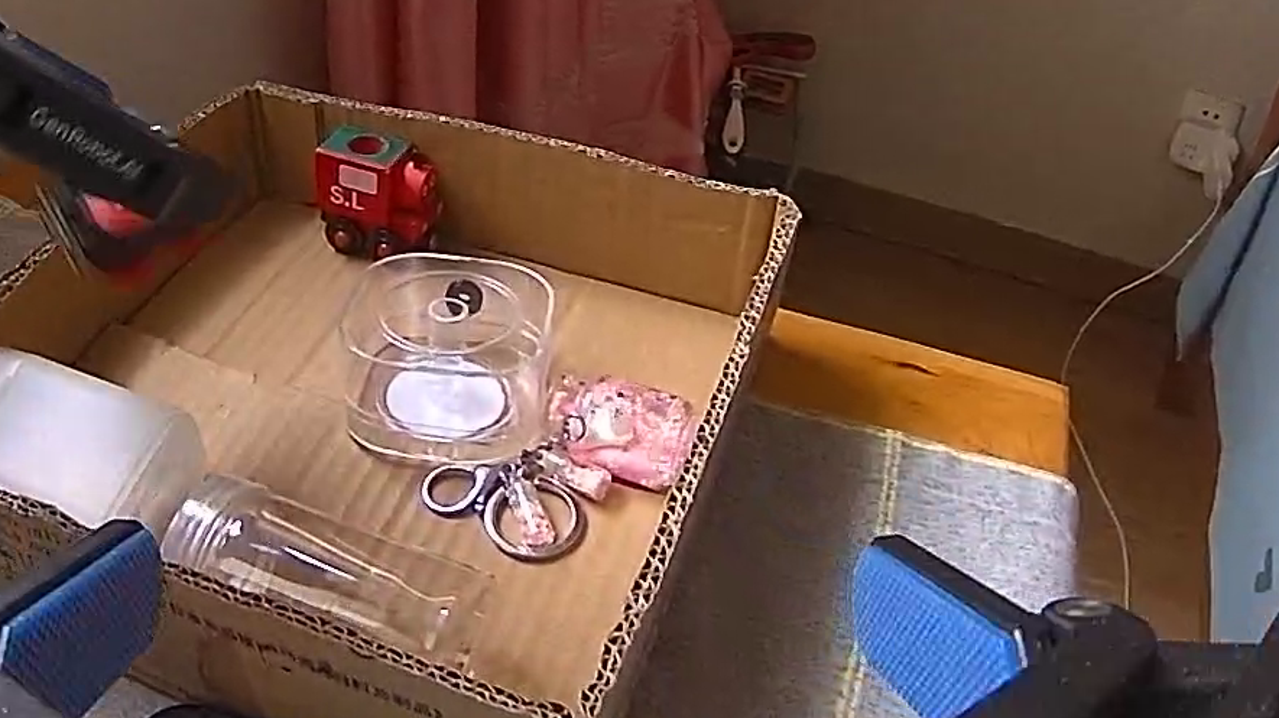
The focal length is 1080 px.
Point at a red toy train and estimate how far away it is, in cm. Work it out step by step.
Location: (376, 195)
Edges: (312, 193), (440, 193)
Size in pixels = 440 − 312 = 128 px
True size ≈ 5.6 cm
Depth = focal length × true size ÷ size in pixels = 1080 × 5.6 ÷ 128 = 47.2 cm
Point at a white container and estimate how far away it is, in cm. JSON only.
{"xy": [58, 434], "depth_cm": 32.6}
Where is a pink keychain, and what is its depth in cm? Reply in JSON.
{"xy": [614, 434], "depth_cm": 35.8}
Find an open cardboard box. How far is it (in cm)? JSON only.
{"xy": [651, 600], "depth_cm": 26.3}
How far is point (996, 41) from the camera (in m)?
1.23
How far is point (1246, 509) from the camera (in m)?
0.79
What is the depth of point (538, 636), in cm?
32.2
